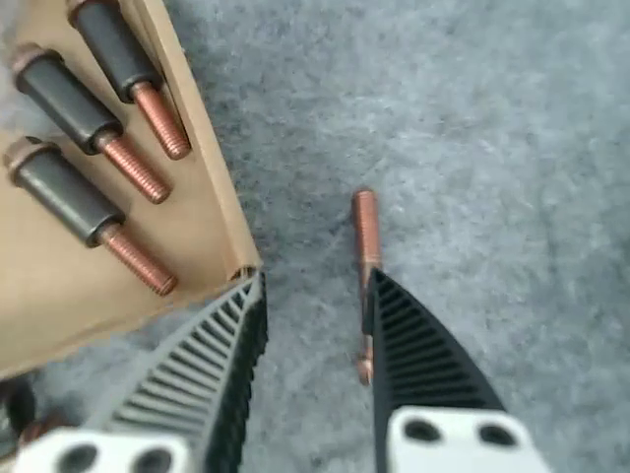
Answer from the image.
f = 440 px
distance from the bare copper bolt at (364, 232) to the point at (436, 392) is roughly 3.3in
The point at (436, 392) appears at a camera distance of 3.4in.
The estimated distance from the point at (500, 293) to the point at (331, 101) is 3.8in.
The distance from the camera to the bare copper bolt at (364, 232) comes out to 6.4in.
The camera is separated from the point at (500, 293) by 6.5in.
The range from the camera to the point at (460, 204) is 6.6in.
